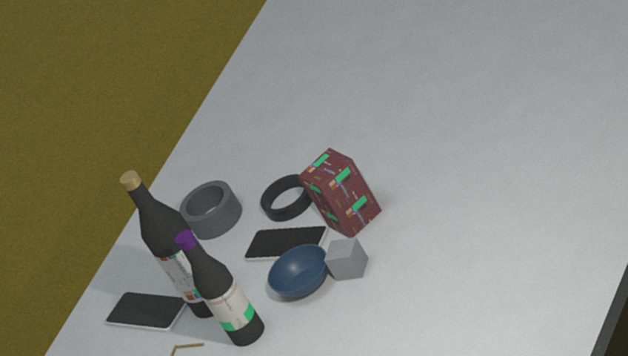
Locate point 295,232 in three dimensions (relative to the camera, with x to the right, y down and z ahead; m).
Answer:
(-0.032, 0.093, 3.217)

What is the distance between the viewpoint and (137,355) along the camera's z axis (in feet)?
10.413

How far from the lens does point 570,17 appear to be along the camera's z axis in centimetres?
333.7

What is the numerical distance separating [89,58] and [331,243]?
247.3 cm

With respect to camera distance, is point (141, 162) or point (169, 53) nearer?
point (141, 162)

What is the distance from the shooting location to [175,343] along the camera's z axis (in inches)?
124.14

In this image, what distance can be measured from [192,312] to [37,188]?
192.7 centimetres

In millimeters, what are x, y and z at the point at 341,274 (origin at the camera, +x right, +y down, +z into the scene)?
(44, 157, 3069)

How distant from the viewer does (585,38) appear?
3273mm

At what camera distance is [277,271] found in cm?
313.1

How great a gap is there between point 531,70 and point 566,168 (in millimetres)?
291

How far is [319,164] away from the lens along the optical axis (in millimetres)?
3126

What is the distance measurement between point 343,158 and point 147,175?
1.794m

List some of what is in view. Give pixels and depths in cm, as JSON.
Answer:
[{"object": "phone", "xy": [147, 311], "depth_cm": 323.7}]

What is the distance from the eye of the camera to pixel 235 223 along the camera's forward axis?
130.81 inches

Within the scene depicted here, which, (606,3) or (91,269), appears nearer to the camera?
(606,3)

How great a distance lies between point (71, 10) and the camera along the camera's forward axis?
5.677 m

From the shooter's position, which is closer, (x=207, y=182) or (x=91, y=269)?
(x=207, y=182)
